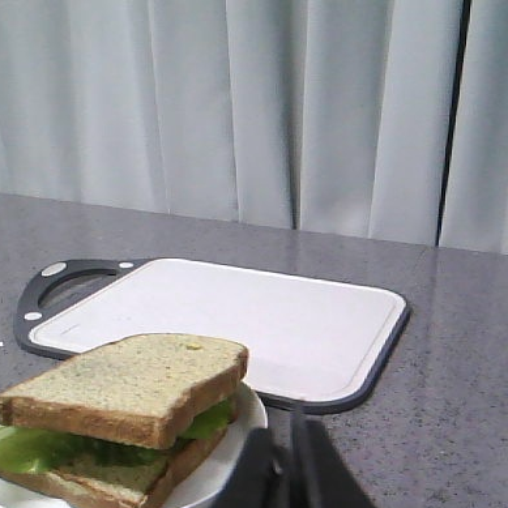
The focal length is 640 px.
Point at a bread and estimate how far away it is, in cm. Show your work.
Location: (136, 391)
Edge pixels: (1, 391), (233, 391)
Size in pixels = 233 - 1 = 232 px
True size ≈ 13.4 cm
Depth = focal length × true size / size in pixels = 640 × 13.4 / 232 = 37.0 cm
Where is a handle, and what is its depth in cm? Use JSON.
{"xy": [34, 310], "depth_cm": 61.9}
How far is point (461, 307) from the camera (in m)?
0.650
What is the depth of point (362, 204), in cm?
86.1
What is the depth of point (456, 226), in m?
0.817
